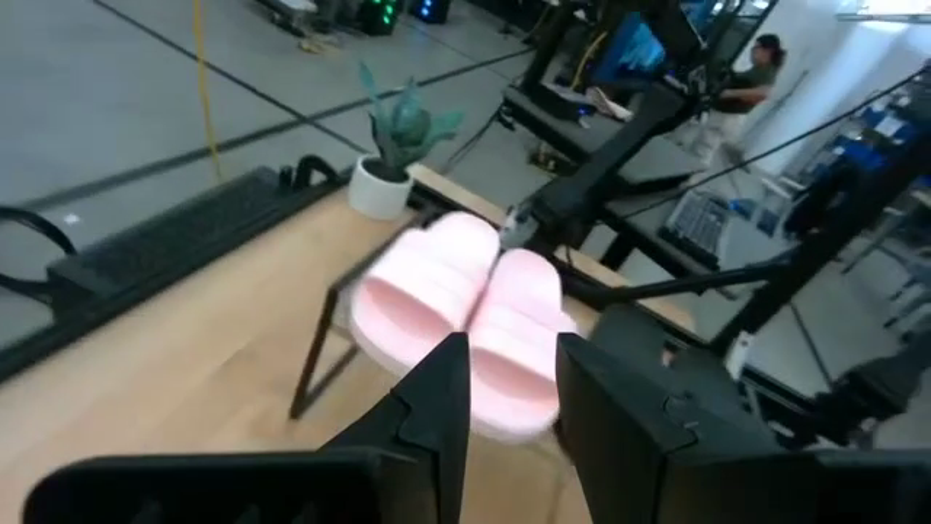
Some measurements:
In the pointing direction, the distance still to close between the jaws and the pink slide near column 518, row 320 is twenty-four centimetres.
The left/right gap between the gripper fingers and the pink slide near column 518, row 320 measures three centimetres right.
